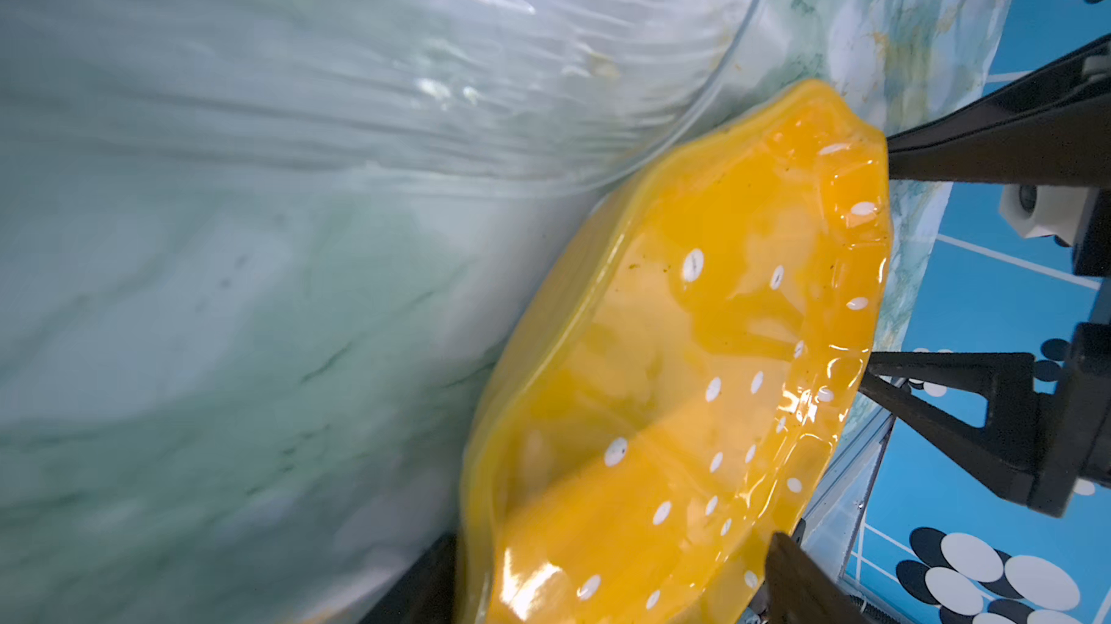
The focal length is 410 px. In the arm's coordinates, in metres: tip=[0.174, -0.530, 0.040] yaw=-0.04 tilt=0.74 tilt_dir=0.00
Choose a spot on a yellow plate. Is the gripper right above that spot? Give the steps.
Yellow plate: at (661, 415)
Where the gripper would land: (569, 516)
Gap right in the picture ≈ 0.032 m
Gap up in the picture ≈ 0.013 m
Picture right, in the arm's axes = (cos(yaw), sin(yaw)) = (cos(-0.04), sin(-0.04)) = (0.999, -0.040)
Picture up, in the arm's axes = (-sin(yaw), cos(yaw)) = (0.040, 0.999)
Move = gap right × picture right + gap up × picture up = 0.032 × (0.999, -0.040) + 0.013 × (0.040, 0.999) = (0.032, 0.012) m
Target = tip + move = (0.174, -0.530) + (0.032, 0.012) = (0.206, -0.518) m
Length of the move = √(0.032² + 0.012²) = 0.034 m
Lined up (within 0.02 m)? 0.034 ≥ 0.02, so no
